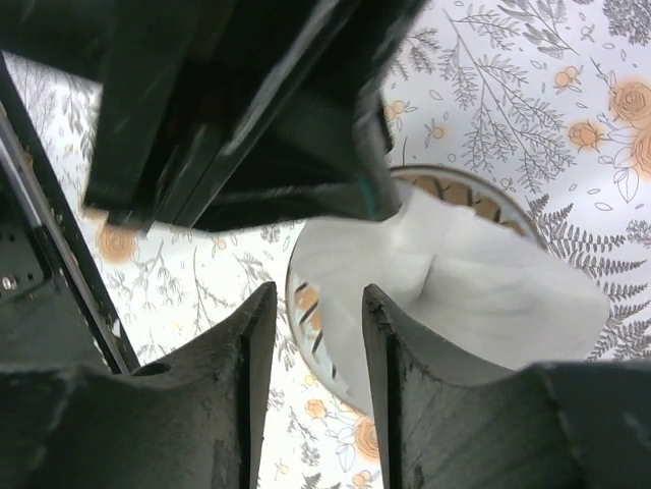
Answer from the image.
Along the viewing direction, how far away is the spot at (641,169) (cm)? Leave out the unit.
29.2
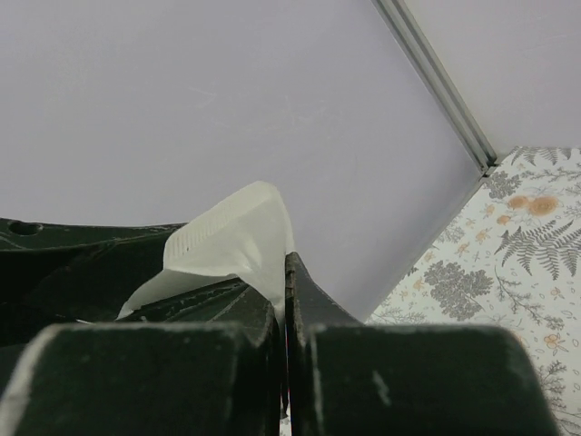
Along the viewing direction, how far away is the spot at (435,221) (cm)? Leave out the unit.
73.2
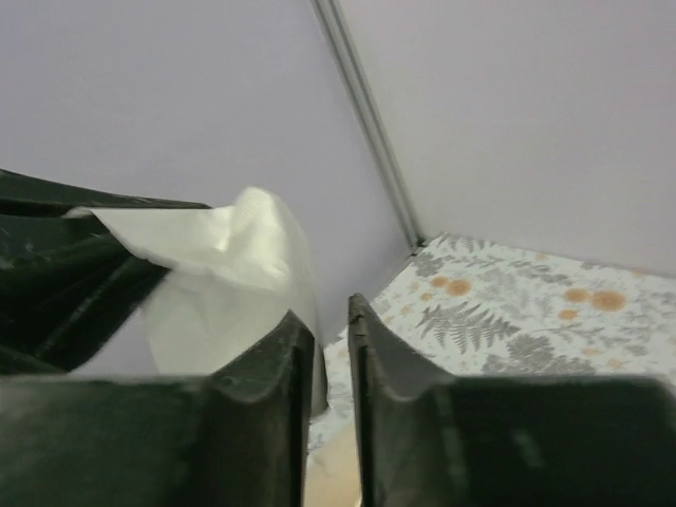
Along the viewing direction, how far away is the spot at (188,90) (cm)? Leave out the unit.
55.9
